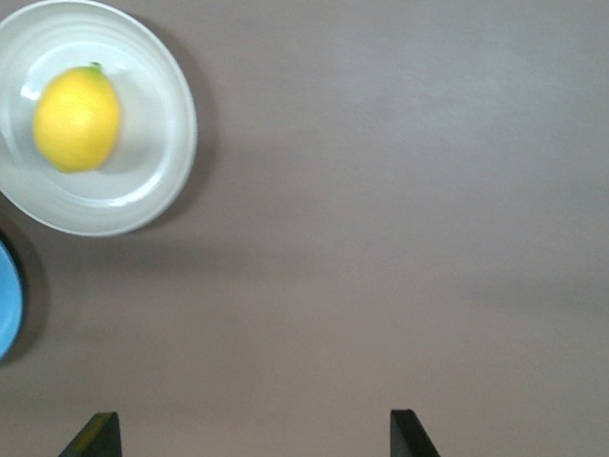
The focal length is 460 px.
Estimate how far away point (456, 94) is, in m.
0.382
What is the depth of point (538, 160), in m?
0.395
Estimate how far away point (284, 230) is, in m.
0.418
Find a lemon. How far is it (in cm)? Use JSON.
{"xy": [78, 119], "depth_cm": 33.9}
